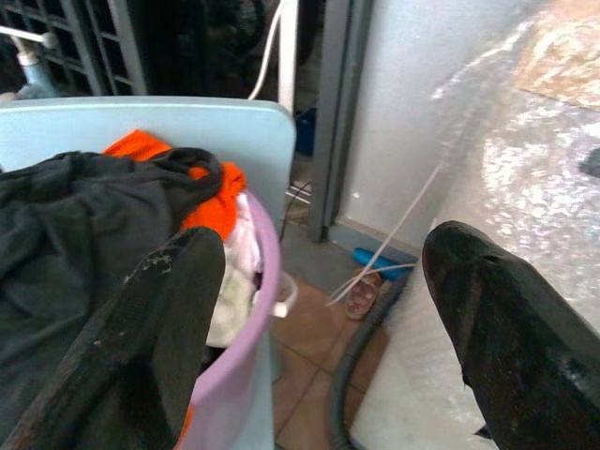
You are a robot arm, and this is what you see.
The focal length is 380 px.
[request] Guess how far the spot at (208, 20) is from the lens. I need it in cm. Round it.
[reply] 101 centimeters or so.
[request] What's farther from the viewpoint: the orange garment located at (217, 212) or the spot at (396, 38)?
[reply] The farther one is the spot at (396, 38).
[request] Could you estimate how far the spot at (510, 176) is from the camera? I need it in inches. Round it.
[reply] It's 9 inches away.
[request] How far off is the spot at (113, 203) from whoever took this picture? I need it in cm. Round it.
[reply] Estimated at 33 centimeters.
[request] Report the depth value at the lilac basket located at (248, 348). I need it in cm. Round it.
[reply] 29 centimeters.
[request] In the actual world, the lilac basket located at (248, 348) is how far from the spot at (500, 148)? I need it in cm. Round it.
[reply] I get 23 centimeters.
